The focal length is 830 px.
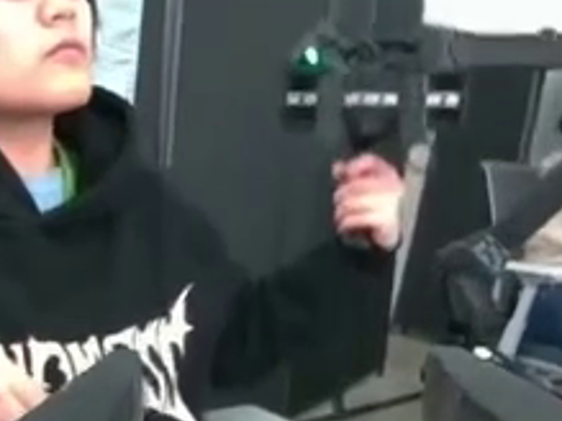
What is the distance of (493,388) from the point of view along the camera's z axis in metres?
0.093

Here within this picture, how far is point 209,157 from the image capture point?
1997mm

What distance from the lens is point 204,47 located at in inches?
77.73

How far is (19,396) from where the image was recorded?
42.7 centimetres

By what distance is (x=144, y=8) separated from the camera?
1.935 meters

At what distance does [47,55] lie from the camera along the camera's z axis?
1.829 ft
